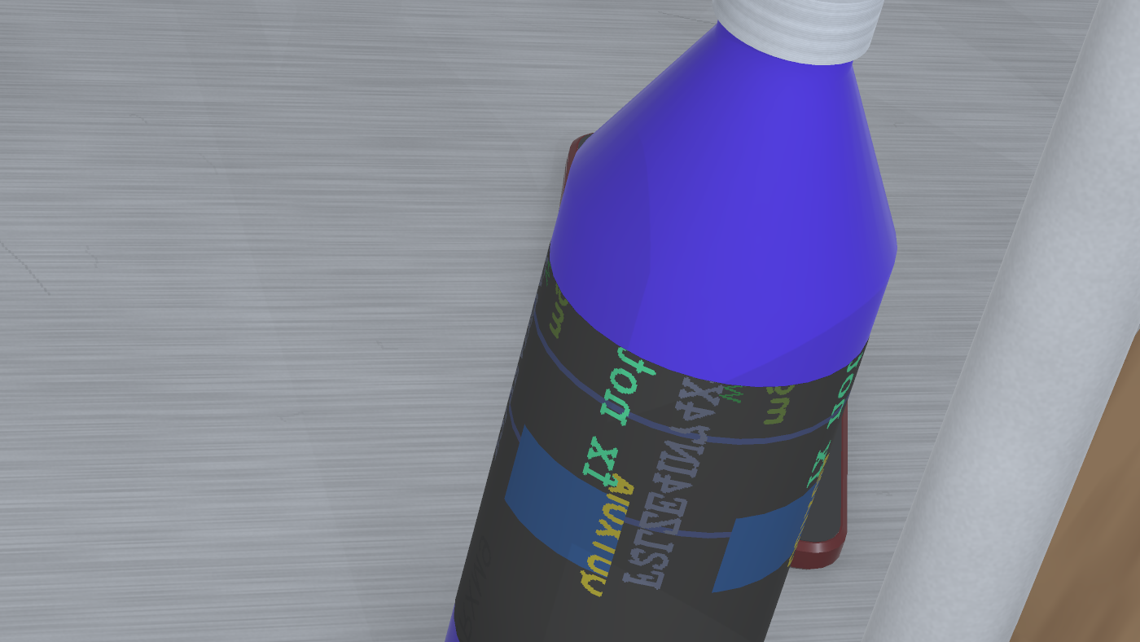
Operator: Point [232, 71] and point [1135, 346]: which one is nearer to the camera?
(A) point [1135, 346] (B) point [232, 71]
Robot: (A) point [1135, 346]
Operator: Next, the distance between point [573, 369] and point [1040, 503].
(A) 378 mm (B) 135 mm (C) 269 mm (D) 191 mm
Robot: (D) 191 mm
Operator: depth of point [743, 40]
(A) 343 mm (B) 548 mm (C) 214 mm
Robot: (B) 548 mm
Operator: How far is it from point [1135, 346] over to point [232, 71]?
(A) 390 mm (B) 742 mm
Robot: (A) 390 mm
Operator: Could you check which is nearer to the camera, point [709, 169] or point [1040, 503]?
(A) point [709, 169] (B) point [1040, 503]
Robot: (B) point [1040, 503]
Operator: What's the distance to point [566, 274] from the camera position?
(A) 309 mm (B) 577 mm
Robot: (B) 577 mm
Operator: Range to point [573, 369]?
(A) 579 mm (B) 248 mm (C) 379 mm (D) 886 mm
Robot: (A) 579 mm
